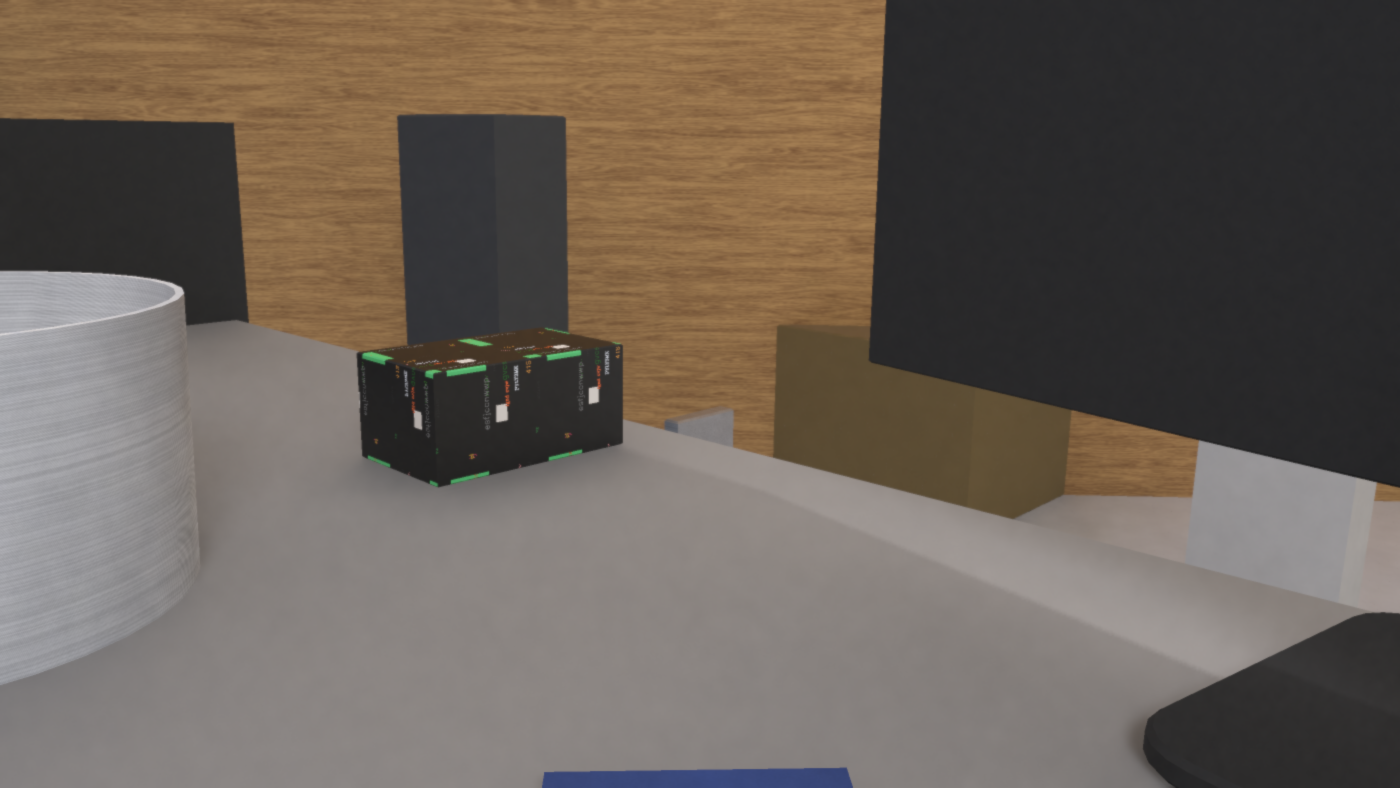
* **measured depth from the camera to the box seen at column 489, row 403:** 2 feet
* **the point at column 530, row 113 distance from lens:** 9 feet
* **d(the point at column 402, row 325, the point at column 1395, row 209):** 9 feet
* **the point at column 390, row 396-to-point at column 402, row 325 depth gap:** 8 feet
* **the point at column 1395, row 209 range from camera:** 1 foot
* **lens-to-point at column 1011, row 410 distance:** 9 feet
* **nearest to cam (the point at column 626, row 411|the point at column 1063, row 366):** the point at column 1063, row 366
